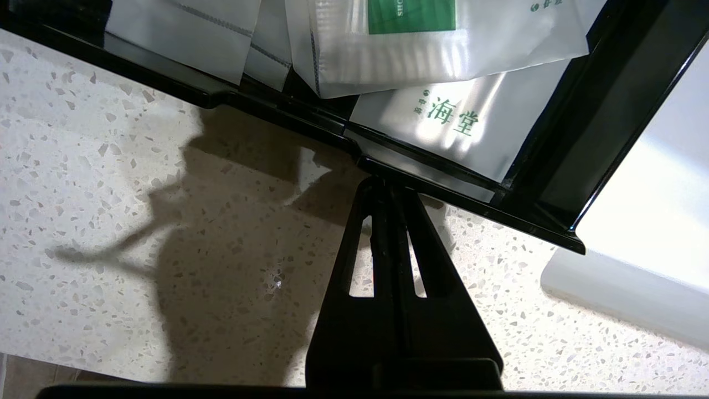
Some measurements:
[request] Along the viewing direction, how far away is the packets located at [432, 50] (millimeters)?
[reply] 125
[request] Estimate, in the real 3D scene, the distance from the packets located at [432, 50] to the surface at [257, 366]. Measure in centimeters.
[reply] 18.4
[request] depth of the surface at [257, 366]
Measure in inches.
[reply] 8.0
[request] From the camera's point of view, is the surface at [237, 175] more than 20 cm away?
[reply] nope
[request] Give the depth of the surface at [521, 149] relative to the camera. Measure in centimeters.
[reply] 15.0
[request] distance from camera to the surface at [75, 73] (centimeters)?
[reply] 14.0
